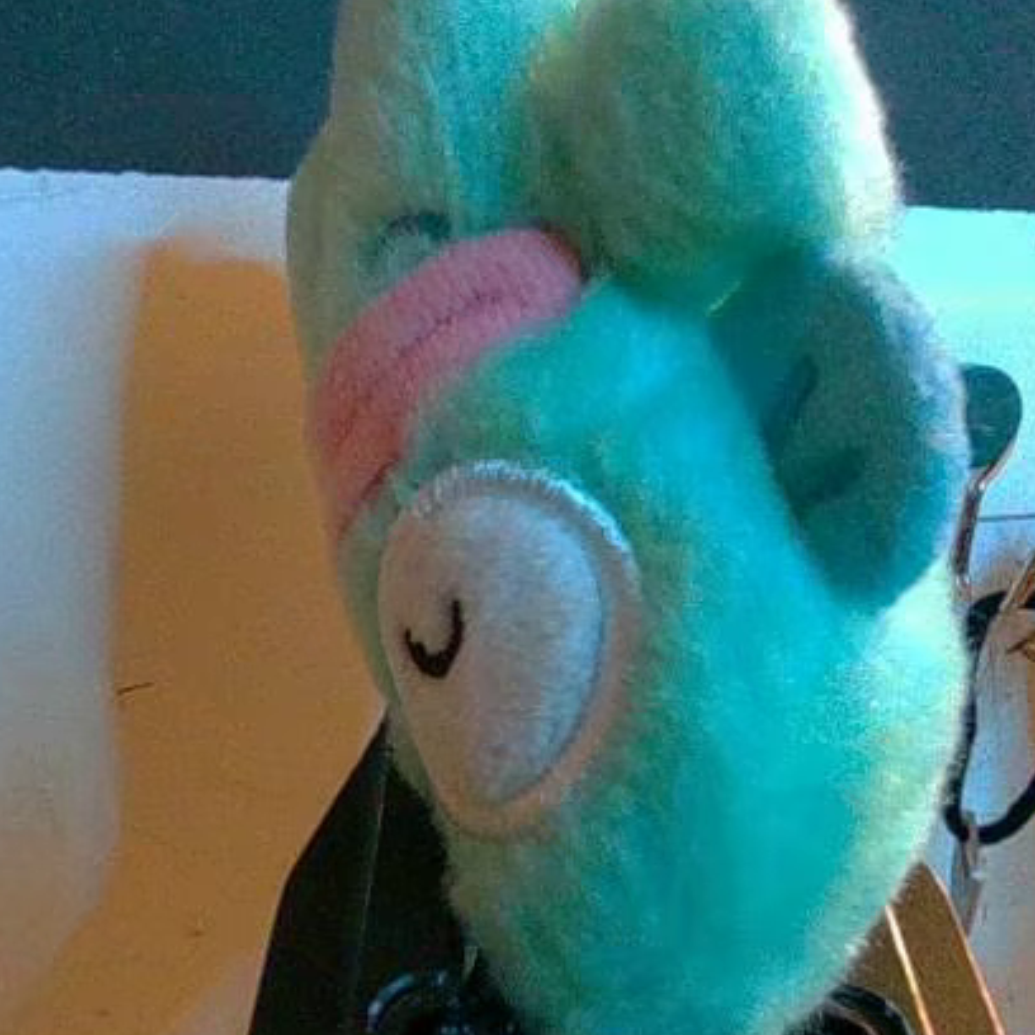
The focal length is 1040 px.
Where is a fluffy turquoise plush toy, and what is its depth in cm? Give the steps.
Location: (635, 516)
Endpoints: (340, 575), (964, 436)
Apparent size = √((964 − 340)² + (575 − 436)²) = 639 px
Physical size ≈ 3.8 cm
Depth = focal length × physical size / apparent size = 1040 × 3.8 / 639 = 6.2 cm
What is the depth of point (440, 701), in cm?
6.2
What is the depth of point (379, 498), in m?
0.066
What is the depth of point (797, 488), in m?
0.058
